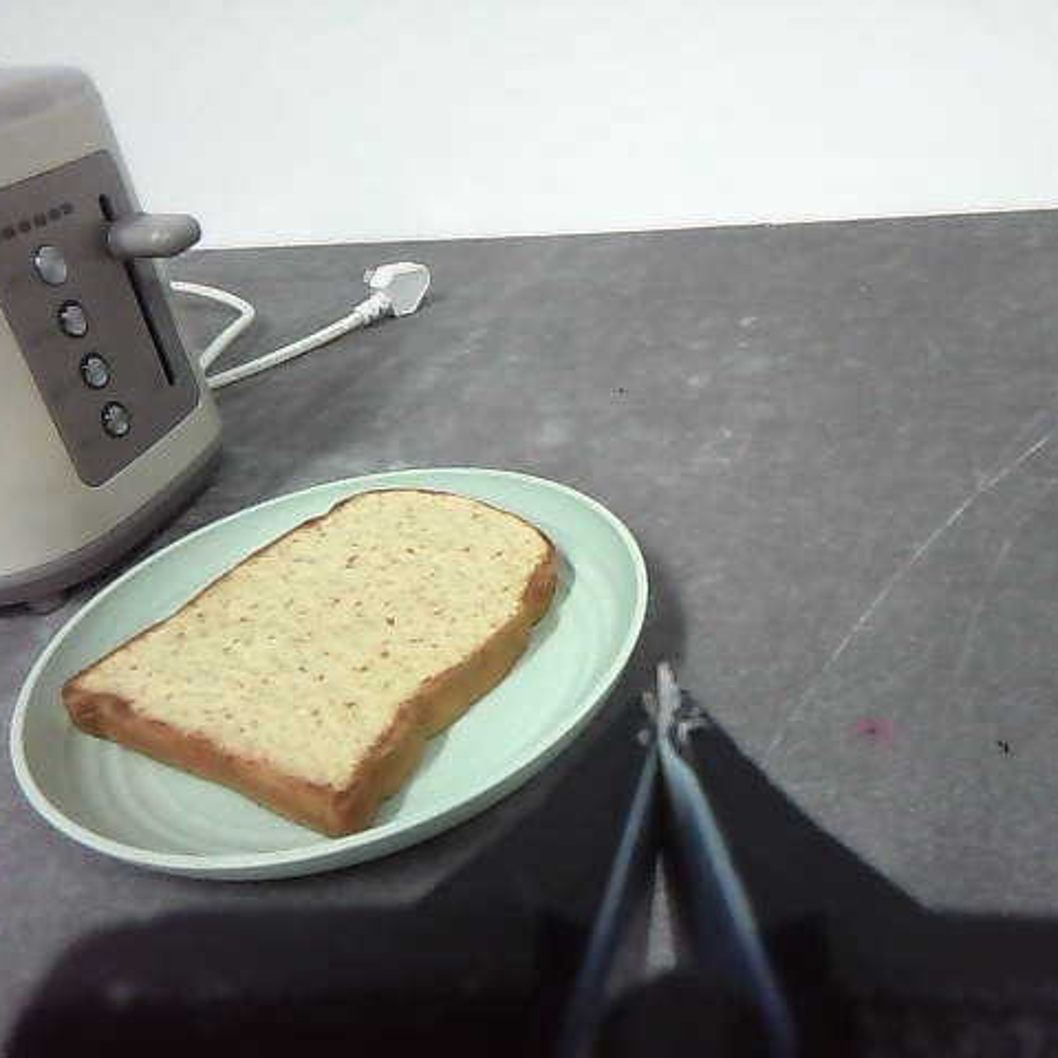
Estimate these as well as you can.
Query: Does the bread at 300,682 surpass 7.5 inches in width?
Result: No
